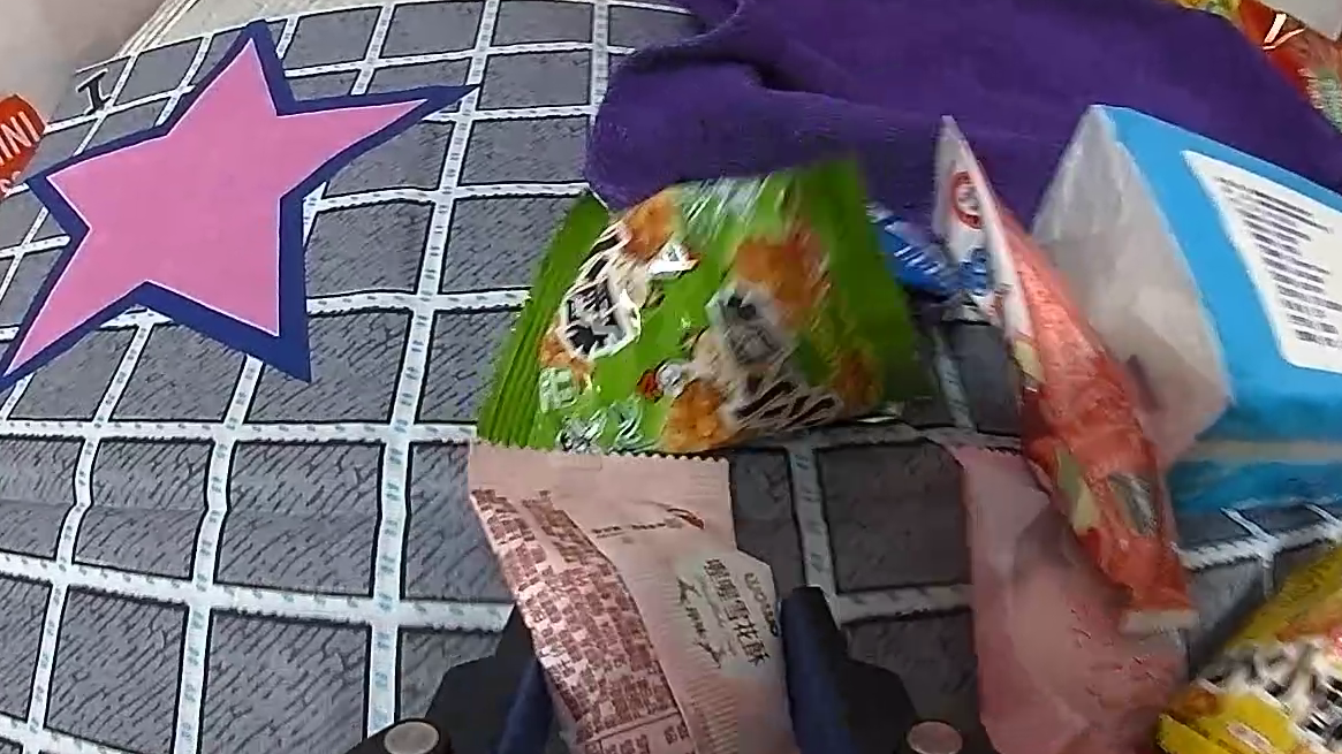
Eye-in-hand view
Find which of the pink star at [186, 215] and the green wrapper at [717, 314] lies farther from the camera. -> pink star
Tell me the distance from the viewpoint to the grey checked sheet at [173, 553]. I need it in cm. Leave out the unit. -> 12
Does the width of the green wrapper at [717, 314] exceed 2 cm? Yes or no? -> yes
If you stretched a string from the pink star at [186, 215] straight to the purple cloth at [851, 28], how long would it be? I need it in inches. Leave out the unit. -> 10
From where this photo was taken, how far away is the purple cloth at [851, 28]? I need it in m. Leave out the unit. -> 0.24
